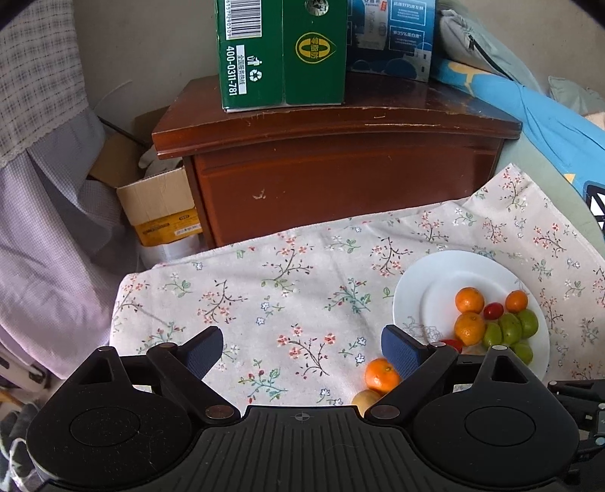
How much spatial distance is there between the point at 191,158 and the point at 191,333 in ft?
0.59

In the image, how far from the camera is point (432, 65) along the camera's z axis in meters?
0.44

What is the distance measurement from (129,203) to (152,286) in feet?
0.57

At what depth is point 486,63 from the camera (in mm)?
315

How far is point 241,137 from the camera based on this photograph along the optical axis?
0.780 feet

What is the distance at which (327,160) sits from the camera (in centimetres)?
29.5

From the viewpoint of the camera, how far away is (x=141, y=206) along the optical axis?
1.278 feet

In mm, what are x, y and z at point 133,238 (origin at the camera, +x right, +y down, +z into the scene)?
(-307, -42, 445)

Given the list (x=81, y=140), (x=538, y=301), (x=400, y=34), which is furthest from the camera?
(x=400, y=34)

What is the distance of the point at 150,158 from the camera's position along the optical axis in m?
0.50

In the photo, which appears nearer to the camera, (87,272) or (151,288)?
(151,288)

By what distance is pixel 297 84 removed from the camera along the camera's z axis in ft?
0.71

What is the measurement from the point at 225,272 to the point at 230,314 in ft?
0.18

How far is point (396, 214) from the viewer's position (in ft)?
1.24

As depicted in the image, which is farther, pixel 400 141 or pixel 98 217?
pixel 98 217

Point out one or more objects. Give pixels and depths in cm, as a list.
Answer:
- plate (412, 299): 28.1 cm
- green carton (283, 56): 19.6 cm
- brown wooden cabinet (340, 166): 30.6 cm

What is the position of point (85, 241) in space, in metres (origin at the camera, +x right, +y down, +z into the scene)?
(-0.339, -0.032, 0.343)

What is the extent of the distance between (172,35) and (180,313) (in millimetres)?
590
